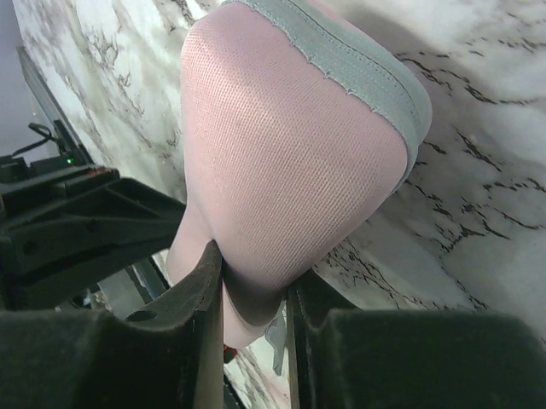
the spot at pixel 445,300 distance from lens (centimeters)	13
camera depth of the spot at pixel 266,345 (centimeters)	26
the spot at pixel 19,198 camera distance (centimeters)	19
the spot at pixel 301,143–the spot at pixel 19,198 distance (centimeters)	18
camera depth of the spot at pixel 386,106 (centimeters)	8
